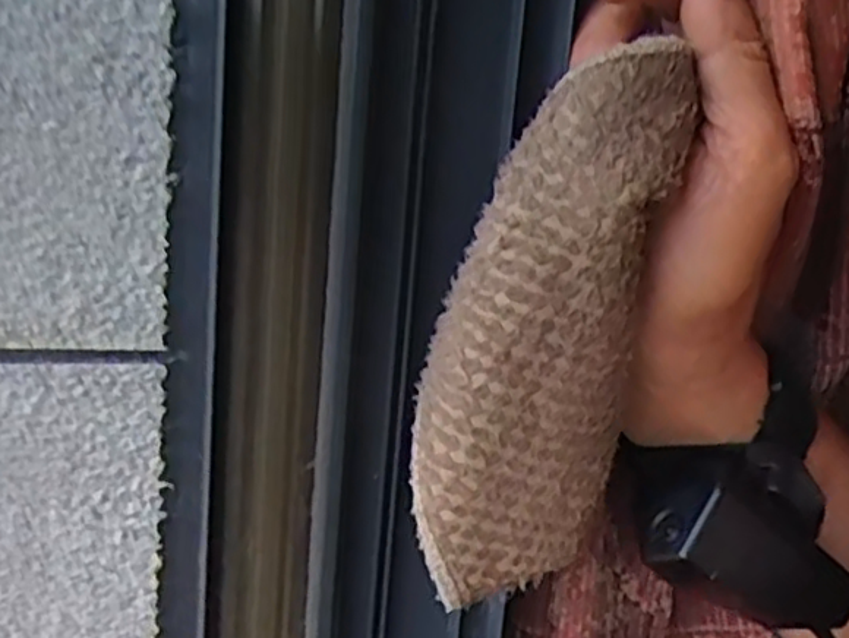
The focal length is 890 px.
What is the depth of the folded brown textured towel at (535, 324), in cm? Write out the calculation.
Opposite edges: (614, 48), (475, 601)
True span ≈ 15.5 cm
Span in the image = √((614 − 475)² + (601 − 48)²) = 570 px
Distance = focal length × true span / span in the image = 890 × 15.5 / 570 = 24.2 cm
